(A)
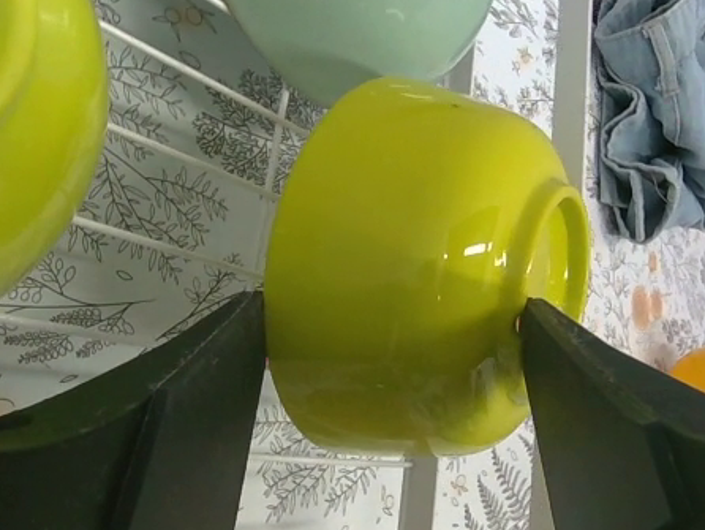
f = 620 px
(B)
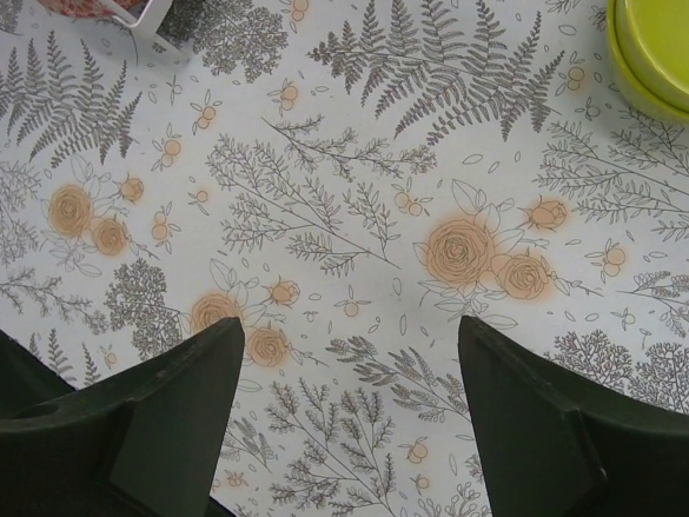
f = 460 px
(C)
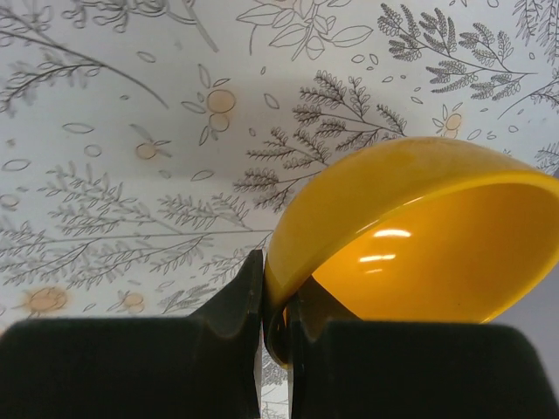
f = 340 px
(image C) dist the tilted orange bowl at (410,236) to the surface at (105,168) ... 14.6 cm
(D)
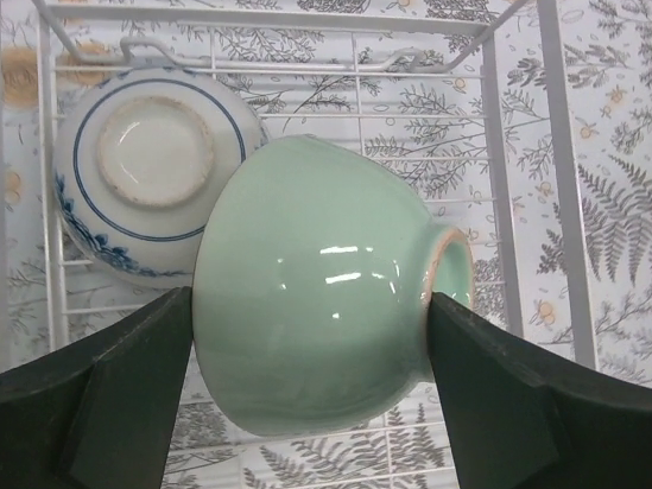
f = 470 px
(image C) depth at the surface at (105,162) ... 15.8 cm
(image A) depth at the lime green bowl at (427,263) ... 13.0 cm
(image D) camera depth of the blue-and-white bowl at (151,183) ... 19.4 cm
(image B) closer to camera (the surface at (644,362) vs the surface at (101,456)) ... The surface at (101,456)
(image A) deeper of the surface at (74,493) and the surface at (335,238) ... The surface at (335,238)
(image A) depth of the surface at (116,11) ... 21.3 cm
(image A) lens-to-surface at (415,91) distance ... 15.8 cm
